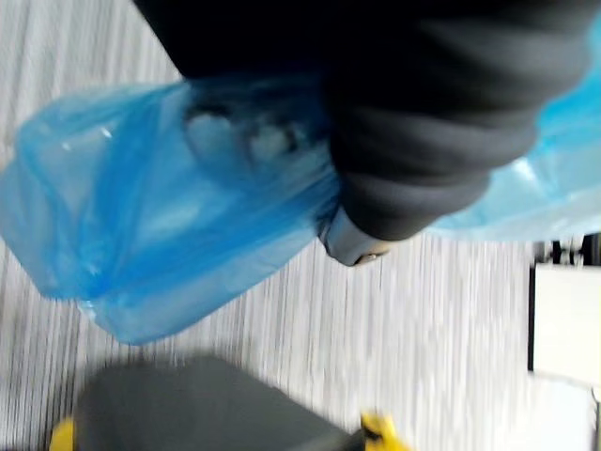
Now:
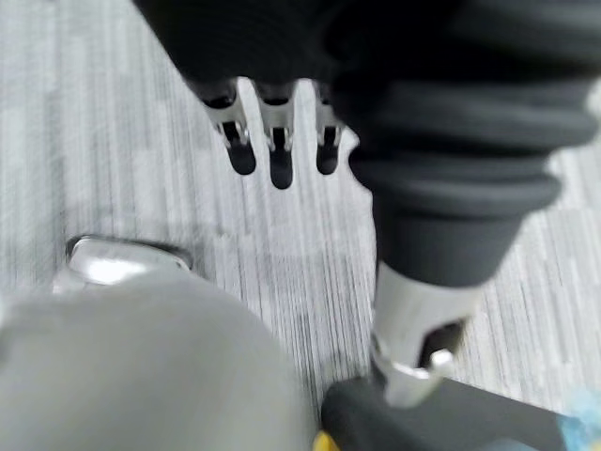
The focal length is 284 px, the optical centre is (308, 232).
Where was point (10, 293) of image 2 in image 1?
out of view
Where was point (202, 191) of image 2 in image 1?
out of view
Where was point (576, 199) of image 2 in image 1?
hidden
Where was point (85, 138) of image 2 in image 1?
out of view
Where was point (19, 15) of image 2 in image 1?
out of view
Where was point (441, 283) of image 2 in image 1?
on the gripper
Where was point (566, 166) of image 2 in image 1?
hidden
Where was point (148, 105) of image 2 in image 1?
out of view
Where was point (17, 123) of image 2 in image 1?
out of view
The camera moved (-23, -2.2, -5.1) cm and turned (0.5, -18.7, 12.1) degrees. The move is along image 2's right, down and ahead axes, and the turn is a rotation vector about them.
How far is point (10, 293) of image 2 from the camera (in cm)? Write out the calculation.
Match in image 1: out of view, so can't triangulate
Depth by eye ≈ 41.3 cm
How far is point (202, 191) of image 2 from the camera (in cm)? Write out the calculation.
Match in image 1: out of view, so can't triangulate
Depth by eye ≈ 52.5 cm
